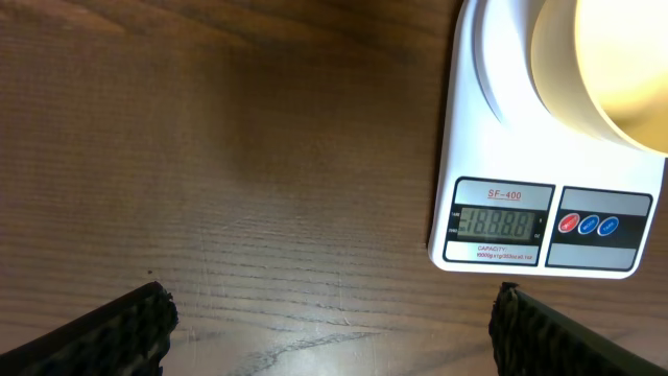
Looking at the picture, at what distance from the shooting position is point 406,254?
228mm

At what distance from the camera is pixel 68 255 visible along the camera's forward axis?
202mm

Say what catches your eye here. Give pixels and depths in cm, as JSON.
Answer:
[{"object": "bowl", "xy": [605, 63], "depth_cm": 19.1}, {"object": "scale", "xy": [491, 125], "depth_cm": 20.4}]

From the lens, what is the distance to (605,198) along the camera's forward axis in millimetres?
221

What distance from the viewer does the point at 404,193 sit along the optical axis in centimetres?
22.5

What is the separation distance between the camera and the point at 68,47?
0.637 feet

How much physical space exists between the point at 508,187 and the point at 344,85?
12.1 cm

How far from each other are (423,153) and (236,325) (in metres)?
0.165

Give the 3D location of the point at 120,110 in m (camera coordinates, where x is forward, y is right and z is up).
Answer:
(0.200, -0.128, 0.046)

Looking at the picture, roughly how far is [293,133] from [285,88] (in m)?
0.028

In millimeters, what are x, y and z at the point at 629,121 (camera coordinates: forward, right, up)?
(195, 171, 39)

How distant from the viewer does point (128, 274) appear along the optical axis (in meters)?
0.207

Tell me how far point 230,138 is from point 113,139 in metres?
0.068

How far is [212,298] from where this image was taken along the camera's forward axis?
0.703ft

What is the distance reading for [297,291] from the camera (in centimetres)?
22.1

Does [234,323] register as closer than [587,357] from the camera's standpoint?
No

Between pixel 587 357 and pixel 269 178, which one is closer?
pixel 587 357

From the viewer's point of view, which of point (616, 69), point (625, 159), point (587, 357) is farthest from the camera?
point (625, 159)
